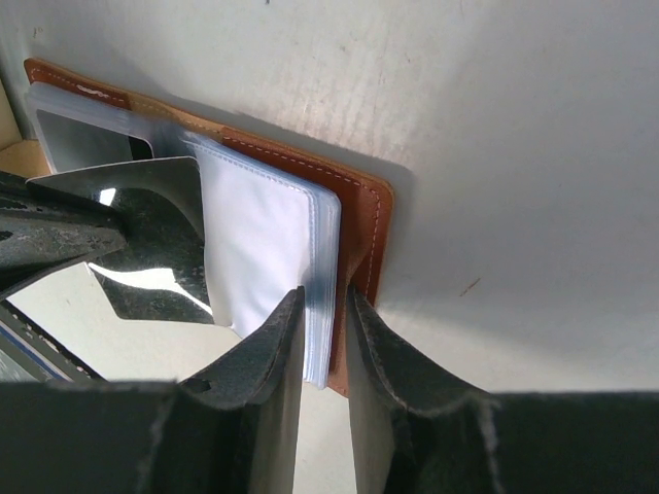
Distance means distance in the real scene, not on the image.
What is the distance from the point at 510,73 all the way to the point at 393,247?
0.058m

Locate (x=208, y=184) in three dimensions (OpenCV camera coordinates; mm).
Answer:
(-41, -21, 149)

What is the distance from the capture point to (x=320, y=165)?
0.126 meters

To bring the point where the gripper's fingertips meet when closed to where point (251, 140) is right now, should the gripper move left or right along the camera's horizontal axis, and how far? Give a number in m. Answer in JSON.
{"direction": "left", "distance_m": 0.022}

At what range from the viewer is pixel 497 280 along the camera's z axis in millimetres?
120

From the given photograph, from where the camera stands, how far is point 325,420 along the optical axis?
0.693 feet

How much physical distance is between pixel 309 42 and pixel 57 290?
0.279 m

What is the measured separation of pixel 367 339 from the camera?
0.100 meters

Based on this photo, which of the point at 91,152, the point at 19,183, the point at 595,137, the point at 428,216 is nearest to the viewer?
the point at 595,137

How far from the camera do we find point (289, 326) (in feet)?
0.352

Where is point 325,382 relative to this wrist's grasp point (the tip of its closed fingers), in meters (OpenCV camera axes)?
(0.000, 0.037, 0.026)

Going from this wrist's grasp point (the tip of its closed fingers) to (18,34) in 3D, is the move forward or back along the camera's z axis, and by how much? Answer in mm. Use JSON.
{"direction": "forward", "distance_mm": 19}

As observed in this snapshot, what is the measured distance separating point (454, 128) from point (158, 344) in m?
0.226

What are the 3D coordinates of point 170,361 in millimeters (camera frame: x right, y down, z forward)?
(-97, 70, 270)

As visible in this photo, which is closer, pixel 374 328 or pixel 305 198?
pixel 374 328

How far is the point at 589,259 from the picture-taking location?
104 millimetres

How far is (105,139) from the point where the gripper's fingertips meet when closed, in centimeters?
9.6

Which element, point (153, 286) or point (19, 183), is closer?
point (19, 183)

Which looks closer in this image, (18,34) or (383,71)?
(383,71)

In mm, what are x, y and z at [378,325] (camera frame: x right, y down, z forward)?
(12, 19, 109)

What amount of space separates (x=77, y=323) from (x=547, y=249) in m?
0.322

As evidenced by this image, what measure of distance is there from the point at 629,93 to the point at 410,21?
4.6 cm

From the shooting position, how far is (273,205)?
0.138m

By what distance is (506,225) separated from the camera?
111 mm

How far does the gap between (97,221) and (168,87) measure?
0.172ft

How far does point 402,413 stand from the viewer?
0.150ft

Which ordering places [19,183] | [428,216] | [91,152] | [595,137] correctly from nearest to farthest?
1. [595,137]
2. [428,216]
3. [19,183]
4. [91,152]
